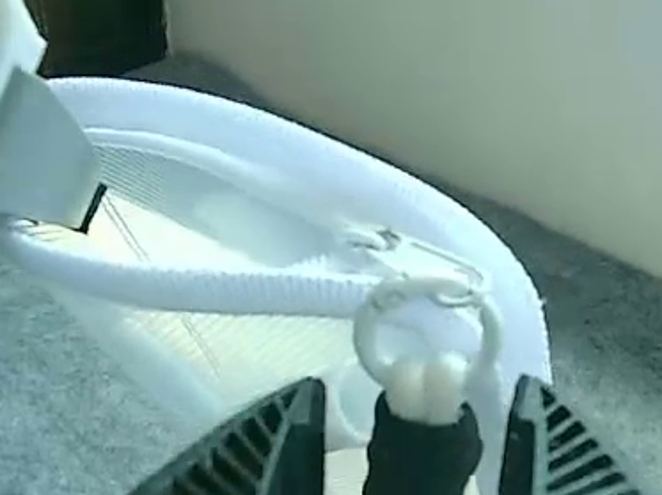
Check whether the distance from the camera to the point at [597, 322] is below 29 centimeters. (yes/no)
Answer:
no
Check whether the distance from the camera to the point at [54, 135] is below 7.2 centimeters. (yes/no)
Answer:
no
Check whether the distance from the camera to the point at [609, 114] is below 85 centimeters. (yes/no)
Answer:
yes
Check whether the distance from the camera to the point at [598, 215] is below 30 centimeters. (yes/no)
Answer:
no
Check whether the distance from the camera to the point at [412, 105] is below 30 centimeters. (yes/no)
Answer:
no
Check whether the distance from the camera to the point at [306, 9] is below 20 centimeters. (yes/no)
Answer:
no
